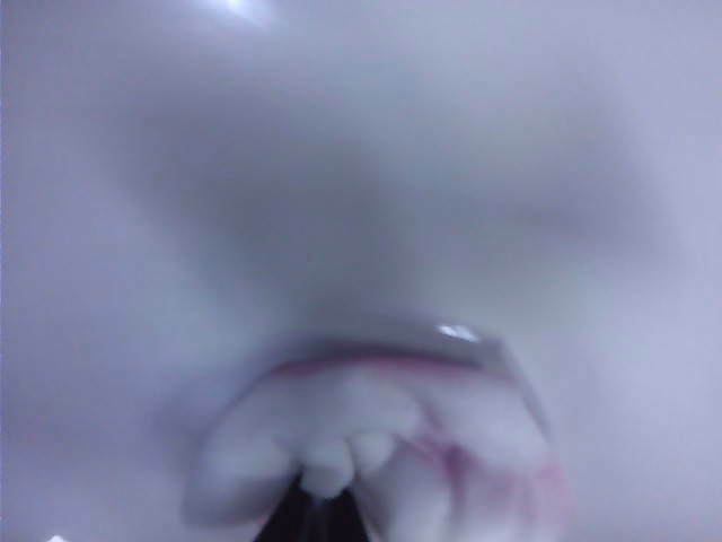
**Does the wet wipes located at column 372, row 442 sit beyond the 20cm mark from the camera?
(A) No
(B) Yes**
A

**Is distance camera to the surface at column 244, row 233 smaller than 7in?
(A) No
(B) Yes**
B

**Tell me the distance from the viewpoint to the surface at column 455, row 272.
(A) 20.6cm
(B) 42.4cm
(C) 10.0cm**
C

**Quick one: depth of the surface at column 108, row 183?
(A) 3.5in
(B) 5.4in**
A

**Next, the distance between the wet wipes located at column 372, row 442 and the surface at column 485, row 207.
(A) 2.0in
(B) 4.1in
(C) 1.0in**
A

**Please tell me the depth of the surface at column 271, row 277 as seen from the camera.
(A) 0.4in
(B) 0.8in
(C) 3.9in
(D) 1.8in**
C

